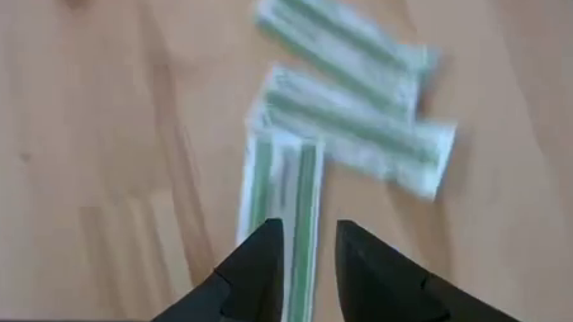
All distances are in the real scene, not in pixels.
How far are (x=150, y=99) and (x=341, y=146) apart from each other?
0.091 metres

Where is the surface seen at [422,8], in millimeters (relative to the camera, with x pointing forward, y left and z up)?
(217, -71, 80)

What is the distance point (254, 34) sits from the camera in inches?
7.92

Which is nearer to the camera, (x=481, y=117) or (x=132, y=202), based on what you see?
(x=132, y=202)

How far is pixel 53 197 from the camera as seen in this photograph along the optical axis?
0.172 metres

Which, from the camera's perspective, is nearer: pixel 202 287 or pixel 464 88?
pixel 202 287

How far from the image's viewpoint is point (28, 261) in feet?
0.542

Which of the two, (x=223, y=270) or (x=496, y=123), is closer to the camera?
(x=223, y=270)

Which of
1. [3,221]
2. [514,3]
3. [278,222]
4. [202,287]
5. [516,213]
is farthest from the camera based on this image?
[514,3]

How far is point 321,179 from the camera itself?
0.190m

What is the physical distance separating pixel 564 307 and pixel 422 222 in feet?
0.258

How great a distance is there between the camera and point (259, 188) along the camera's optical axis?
18.5 cm

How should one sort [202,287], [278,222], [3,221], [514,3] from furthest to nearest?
1. [514,3]
2. [3,221]
3. [278,222]
4. [202,287]

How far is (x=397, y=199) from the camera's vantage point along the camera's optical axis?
19.2cm

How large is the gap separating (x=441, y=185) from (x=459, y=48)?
7.4 cm

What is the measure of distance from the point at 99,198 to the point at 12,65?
7.3cm

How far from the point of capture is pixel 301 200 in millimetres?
186

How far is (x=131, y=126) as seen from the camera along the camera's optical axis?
183 millimetres

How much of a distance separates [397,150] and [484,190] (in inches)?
1.86

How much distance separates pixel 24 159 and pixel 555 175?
0.820 feet

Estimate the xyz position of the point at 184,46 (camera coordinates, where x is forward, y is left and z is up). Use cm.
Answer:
(19.5, 4.8, 5.4)

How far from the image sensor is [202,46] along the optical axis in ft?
0.644

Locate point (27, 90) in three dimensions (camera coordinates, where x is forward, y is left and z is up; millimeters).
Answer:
(181, 116, 31)
